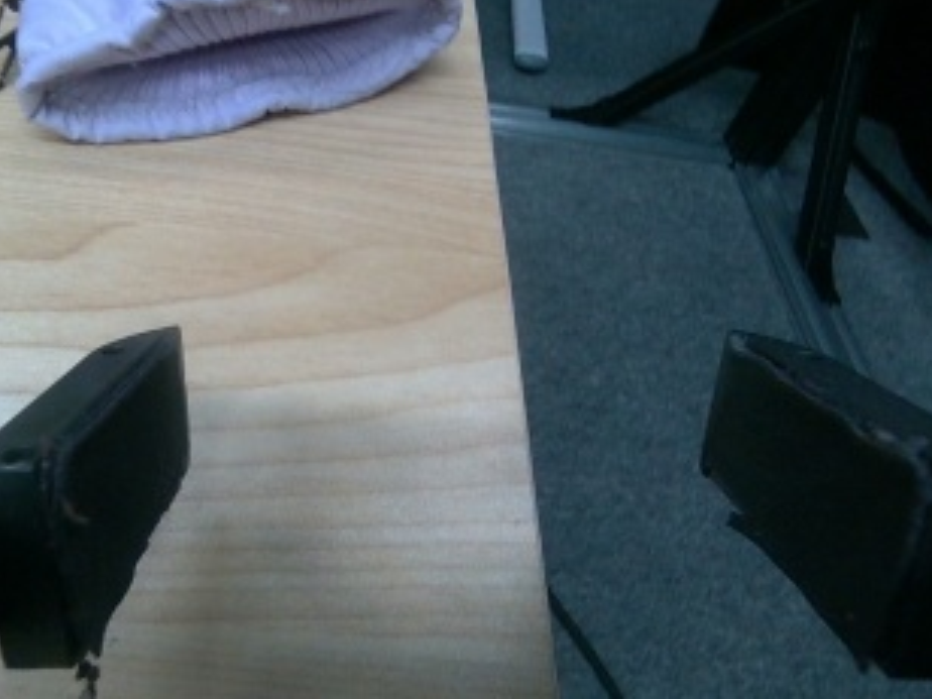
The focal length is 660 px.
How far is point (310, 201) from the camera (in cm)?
16.3
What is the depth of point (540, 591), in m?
0.111
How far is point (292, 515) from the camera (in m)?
0.114
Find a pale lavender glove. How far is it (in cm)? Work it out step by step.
Position in the image: (164, 55)
Endpoints: (19, 57), (428, 57)
Span in pixels = 428 - 19 = 409 px
Physical span: about 10.5 cm
Distance = focal length * physical span / span in pixels = 660 * 10.5 / 409 = 16.9 cm
